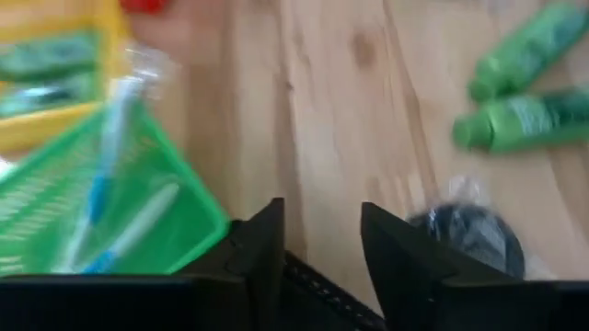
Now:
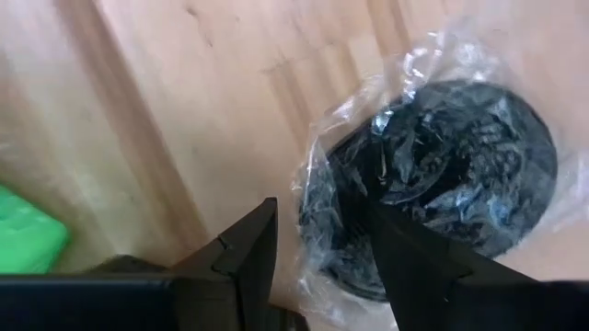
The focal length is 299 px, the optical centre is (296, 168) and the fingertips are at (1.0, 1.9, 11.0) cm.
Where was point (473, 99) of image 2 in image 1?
[469, 218]
